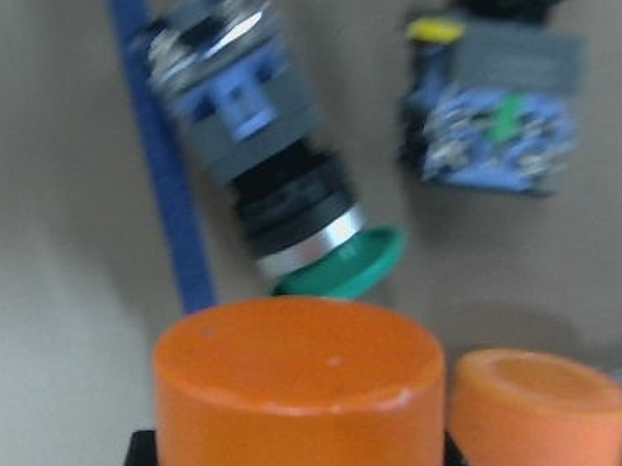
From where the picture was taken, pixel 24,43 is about 19 cm away.
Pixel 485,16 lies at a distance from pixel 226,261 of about 9 cm.
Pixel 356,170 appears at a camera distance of 22 cm.
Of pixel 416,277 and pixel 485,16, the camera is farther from pixel 416,277.
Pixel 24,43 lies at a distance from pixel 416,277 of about 13 cm.
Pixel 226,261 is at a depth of 22 cm.
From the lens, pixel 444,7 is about 21 cm away.
